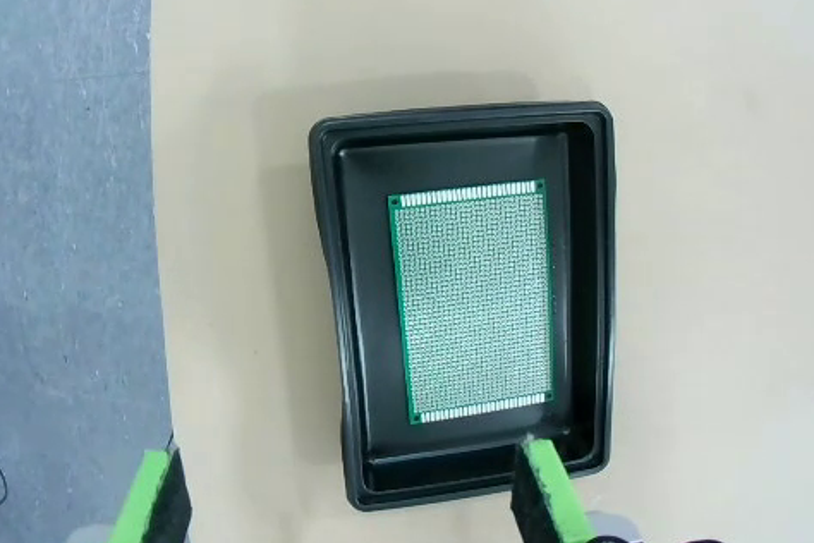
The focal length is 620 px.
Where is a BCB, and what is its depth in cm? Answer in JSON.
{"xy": [471, 301], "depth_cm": 30.5}
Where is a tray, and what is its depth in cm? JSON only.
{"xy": [346, 330], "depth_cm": 27.4}
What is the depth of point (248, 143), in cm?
28.5
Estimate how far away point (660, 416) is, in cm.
33.2
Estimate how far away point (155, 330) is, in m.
1.185
